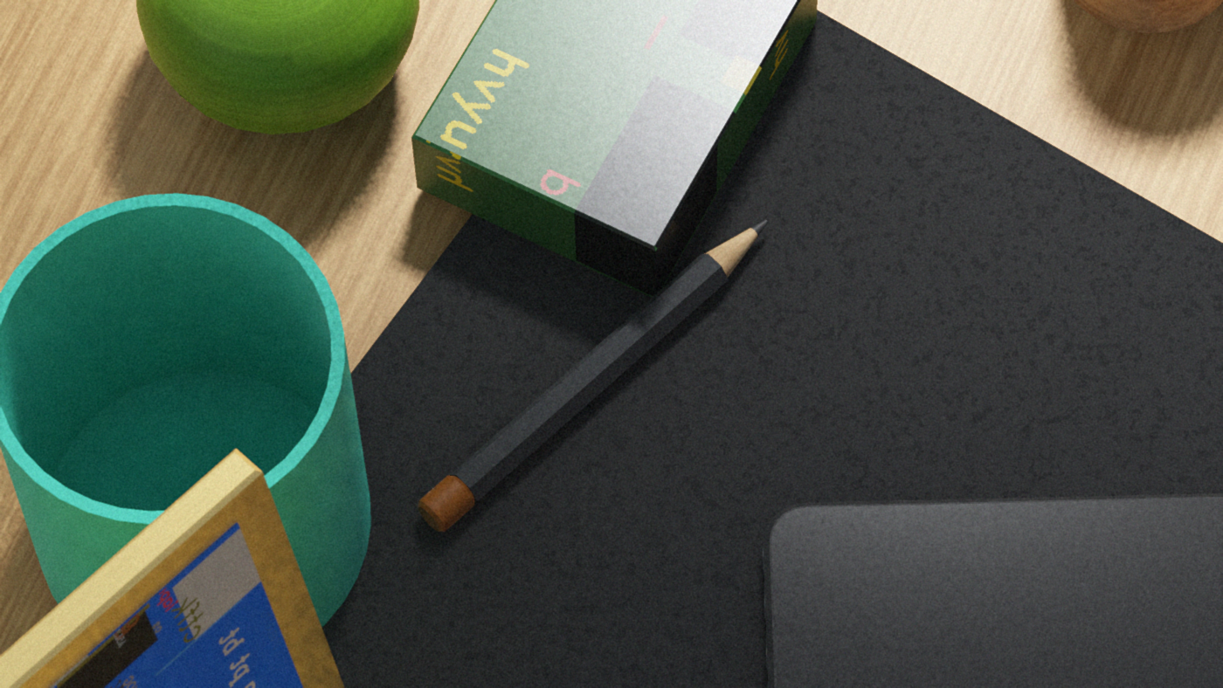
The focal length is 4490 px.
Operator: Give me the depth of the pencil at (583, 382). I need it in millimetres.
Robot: 1101
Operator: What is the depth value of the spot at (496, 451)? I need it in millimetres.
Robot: 1093
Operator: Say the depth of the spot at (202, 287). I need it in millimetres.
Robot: 1064
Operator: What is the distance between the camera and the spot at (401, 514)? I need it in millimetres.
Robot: 1097
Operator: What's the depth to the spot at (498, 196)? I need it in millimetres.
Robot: 1113
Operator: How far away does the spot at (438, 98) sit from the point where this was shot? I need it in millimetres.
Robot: 1112
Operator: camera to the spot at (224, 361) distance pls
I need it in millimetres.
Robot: 1102
